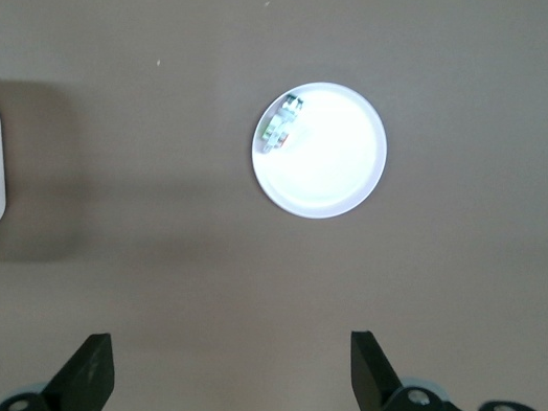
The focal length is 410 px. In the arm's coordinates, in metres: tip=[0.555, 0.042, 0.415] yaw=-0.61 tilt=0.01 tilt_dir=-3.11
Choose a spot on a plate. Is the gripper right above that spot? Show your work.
Plate: pixel (326, 167)
Going straight down, the gripper lands at: (250, 199)
Error right in the image: about 0.108 m
Error up in the image: about 0.044 m
Image right, in the arm's axes = (cos(yaw), sin(yaw)) = (cos(-0.61), sin(-0.61)) = (0.820, -0.573)
Image up, in the arm's axes = (-sin(yaw), cos(yaw)) = (0.573, 0.820)
Move = error right * image right + error up * image up = 0.108 * (0.820, -0.573) + 0.044 * (0.573, 0.820) = (0.114, -0.026) m
New position = tip + move = (0.555, 0.042) + (0.114, -0.026) = (0.669, 0.016) m
Length of the move = sqrt(0.114^2 + (-0.026)^2) = 0.117 m
Lined up (within 0.02 m)? 0.117 >= 0.02, so no
